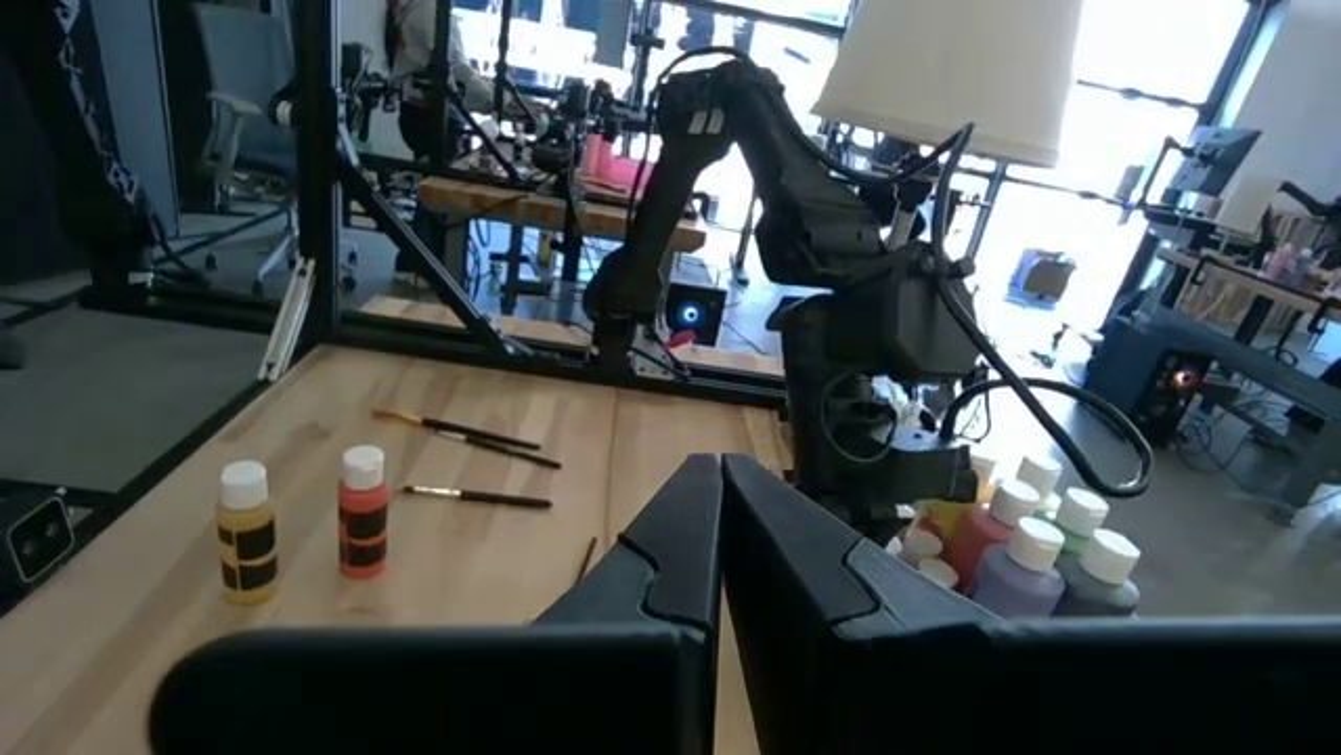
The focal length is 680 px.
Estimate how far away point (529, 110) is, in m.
2.079
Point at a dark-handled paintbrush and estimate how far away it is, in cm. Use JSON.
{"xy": [476, 495], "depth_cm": 61.5}
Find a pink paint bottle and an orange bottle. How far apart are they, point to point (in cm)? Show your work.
Pink paint bottle: at (985, 527), depth ≈ 46.4 cm
Orange bottle: at (365, 495), depth ≈ 47.4 cm
Difference in the image plane ≈ 42.9 cm
Depth difference = 47.4 − 46.4 = 1.0 cm
Straight-line distance = √(difference in the image plane² + depth difference²) = √(42.9² + 1.0²) = 42.9 cm
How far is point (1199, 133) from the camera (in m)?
3.603
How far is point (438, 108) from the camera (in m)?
1.759
